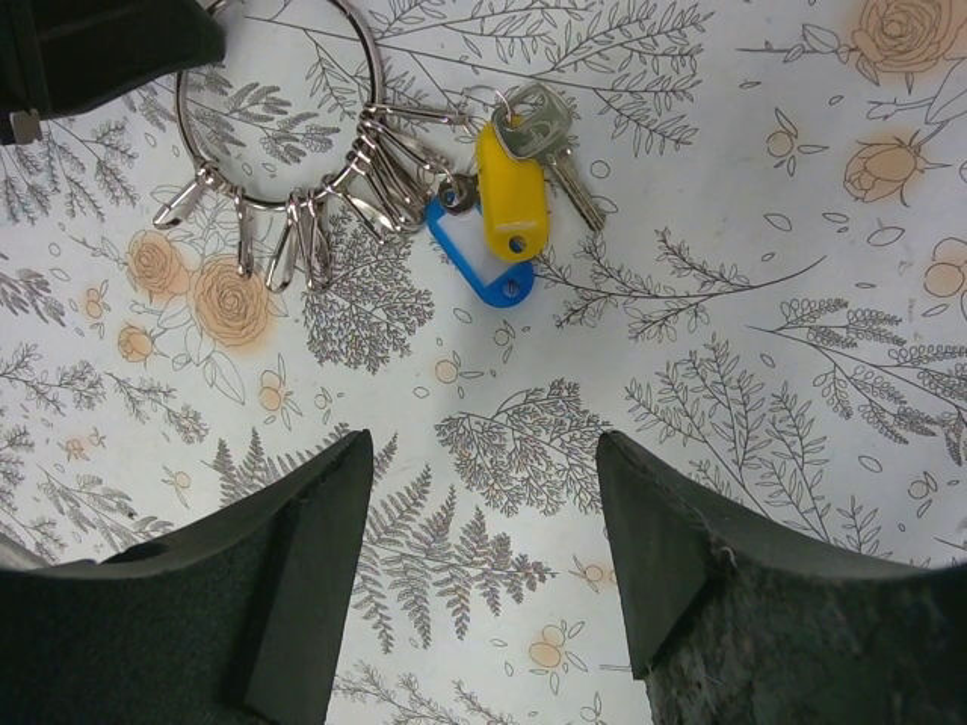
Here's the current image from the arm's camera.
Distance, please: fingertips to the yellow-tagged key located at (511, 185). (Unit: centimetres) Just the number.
9.6
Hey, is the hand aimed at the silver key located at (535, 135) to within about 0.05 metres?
yes
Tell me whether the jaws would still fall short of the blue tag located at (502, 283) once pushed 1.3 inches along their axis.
yes
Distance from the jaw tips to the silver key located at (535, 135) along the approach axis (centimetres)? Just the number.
10.6
